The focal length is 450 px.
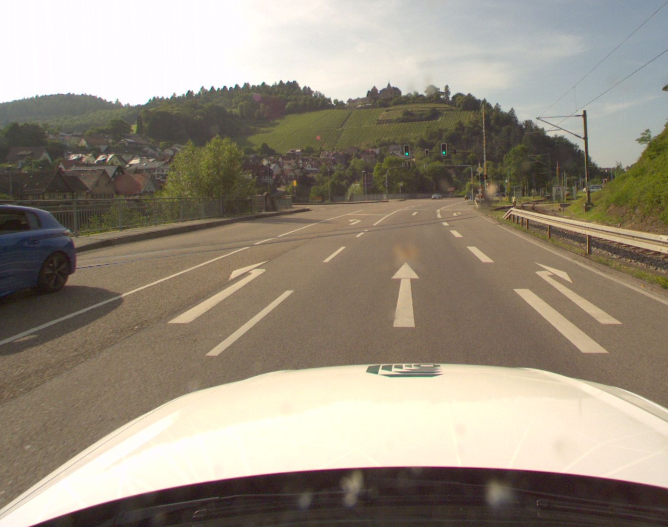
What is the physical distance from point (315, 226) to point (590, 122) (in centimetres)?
2158

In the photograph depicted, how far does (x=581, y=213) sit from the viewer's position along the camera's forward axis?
1281 inches

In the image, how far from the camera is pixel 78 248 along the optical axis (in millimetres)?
8377

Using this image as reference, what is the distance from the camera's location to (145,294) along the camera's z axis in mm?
7864

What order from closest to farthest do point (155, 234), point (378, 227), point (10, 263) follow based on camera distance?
point (10, 263) → point (155, 234) → point (378, 227)

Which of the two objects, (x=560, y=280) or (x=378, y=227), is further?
(x=378, y=227)

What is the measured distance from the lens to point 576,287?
722 centimetres

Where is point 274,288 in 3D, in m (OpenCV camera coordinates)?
(-0.93, 0.37, 7.92)

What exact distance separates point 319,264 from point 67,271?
14.8ft

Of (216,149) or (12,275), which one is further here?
(216,149)

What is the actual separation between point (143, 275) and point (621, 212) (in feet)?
81.9

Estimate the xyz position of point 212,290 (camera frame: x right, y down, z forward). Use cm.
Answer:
(-188, 38, 777)

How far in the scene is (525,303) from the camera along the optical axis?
6.20m

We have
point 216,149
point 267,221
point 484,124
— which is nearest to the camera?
point 267,221

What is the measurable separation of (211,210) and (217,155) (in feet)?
16.4

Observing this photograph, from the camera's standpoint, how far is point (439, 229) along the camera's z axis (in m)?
19.4

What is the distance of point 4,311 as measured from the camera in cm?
699

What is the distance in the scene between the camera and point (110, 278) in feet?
31.2

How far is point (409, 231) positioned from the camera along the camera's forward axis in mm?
19077

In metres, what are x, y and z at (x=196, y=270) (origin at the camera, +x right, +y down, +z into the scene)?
(-2.74, 0.09, 9.93)

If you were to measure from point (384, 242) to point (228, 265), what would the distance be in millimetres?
5543

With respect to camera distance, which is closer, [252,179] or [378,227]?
[378,227]

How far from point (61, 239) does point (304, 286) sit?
3.92 m
